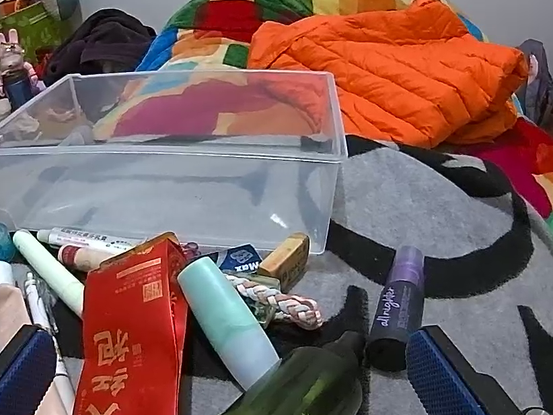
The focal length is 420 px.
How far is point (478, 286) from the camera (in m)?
0.226
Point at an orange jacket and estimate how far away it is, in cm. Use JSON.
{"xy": [400, 70], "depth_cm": 54.5}
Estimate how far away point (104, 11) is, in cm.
111.3
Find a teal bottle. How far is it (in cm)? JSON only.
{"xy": [231, 321], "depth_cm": 19.0}
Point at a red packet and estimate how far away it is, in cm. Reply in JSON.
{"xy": [128, 366], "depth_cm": 17.6}
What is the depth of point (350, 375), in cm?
15.5
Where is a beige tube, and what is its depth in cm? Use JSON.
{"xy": [10, 310], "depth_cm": 21.6}
